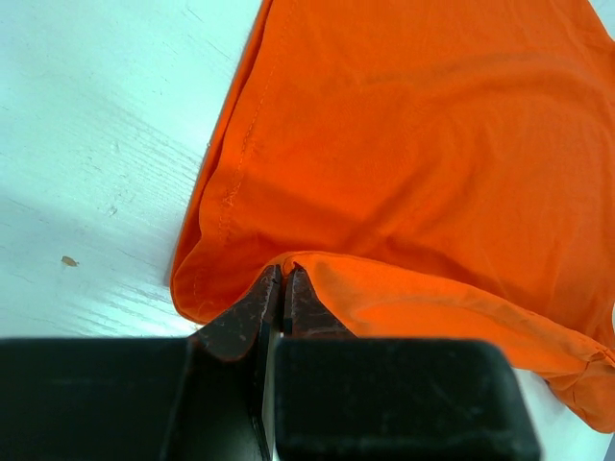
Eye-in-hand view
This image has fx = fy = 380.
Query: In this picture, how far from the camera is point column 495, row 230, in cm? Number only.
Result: 33.9
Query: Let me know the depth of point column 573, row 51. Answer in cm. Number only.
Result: 35.5
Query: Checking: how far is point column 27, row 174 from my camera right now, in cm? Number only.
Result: 15.7
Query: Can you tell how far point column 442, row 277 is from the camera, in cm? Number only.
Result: 30.6
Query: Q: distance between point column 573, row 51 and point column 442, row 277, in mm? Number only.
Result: 259
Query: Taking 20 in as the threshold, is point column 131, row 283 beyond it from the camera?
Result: no
